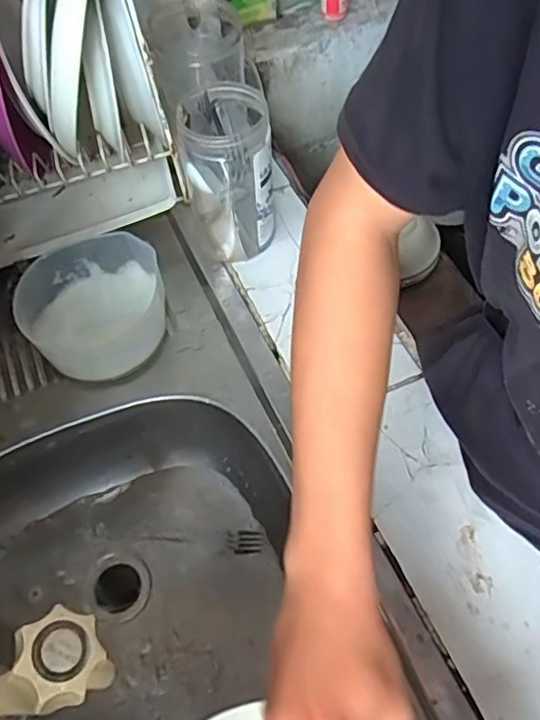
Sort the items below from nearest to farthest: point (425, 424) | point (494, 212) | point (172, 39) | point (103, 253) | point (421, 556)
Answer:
1. point (494, 212)
2. point (421, 556)
3. point (425, 424)
4. point (103, 253)
5. point (172, 39)

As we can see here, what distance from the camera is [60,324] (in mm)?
624

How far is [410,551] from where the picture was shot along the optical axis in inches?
20.10

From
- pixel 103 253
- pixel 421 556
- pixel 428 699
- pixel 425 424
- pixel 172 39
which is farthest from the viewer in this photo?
pixel 172 39

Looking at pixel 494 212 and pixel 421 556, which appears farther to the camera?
pixel 421 556

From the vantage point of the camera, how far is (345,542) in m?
0.34

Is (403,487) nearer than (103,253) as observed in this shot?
Yes

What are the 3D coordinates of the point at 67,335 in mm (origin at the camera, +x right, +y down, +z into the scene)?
(-208, -25, 611)

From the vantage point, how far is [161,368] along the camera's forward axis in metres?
0.62

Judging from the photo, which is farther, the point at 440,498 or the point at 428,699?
the point at 440,498

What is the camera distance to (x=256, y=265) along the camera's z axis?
67.5cm

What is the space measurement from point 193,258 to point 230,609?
14.75 inches

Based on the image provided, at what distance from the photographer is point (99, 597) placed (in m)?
0.62

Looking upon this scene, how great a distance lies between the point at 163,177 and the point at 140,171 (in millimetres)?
31

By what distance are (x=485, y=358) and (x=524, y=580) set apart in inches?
7.30

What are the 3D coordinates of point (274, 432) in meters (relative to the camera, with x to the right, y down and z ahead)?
(0.004, 0.069, 0.576)

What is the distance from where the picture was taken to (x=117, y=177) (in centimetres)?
70.8

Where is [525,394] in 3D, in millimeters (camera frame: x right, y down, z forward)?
(148, 19, 356)

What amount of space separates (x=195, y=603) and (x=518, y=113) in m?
0.52

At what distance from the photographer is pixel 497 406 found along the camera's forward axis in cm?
45.3

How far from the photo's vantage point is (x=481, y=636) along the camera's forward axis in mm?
478

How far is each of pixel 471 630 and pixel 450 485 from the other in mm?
114

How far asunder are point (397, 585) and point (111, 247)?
17.31 inches
